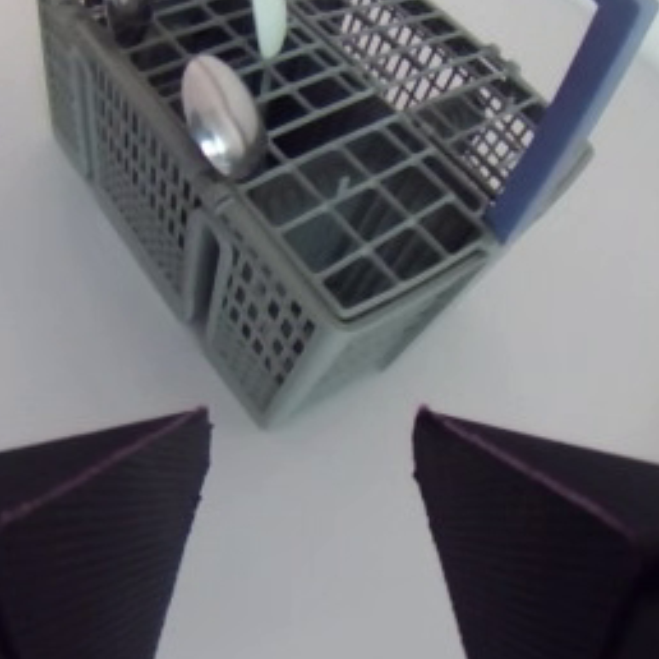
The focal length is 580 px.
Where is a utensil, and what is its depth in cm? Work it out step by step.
Location: (220, 108)
Endpoints: (190, 132), (254, 100)
Apparent size = √((254 - 190)² + (132 - 100)²) = 72 px
Actual size ≈ 2.1 cm
Distance from the camera = focal length · actual size / apparent size = 580 · 2.1 / 72 = 16.9 cm
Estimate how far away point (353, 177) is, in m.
0.18
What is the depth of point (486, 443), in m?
0.09
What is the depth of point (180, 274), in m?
0.23
